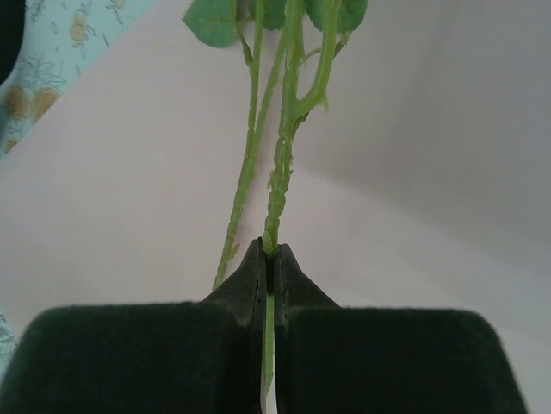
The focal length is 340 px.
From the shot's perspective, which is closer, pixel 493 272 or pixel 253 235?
pixel 493 272

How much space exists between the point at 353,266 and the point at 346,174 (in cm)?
4.9

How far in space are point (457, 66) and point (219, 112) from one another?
0.124 metres

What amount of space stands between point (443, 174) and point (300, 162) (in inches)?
2.77

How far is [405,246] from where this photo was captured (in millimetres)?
167

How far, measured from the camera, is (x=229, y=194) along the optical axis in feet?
0.663

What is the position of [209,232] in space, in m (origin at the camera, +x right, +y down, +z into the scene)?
(-0.042, 0.017, 0.211)

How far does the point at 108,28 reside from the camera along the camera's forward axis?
0.728 ft

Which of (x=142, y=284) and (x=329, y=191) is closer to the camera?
(x=329, y=191)

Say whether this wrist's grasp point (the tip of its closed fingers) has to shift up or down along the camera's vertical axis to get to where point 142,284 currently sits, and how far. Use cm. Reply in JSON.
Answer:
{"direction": "down", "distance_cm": 3.7}

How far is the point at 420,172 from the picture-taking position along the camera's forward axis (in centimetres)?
16.0

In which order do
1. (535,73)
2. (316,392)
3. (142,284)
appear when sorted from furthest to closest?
(142,284) > (535,73) > (316,392)

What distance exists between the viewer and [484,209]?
152mm

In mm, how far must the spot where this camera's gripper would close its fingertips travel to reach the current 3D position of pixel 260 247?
18

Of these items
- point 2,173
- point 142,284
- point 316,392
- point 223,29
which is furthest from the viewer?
point 2,173

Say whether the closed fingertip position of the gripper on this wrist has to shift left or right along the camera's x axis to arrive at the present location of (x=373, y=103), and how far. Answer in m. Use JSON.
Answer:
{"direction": "right", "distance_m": 0.048}

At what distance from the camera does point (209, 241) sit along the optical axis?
212 millimetres

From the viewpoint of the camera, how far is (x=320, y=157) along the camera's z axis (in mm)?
177

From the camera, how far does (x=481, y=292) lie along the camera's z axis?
0.515 ft

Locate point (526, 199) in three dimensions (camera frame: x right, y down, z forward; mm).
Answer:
(108, -3, 146)

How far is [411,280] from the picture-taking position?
0.552 feet

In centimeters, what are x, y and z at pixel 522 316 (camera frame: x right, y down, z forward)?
(11.1, 5.0, 15.2)

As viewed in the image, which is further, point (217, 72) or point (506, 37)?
point (217, 72)

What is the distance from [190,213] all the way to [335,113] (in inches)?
4.26

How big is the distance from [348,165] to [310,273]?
63mm

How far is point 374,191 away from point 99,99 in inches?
7.70

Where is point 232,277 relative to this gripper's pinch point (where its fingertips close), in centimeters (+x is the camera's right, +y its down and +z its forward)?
(-1.1, 0.2, -4.9)
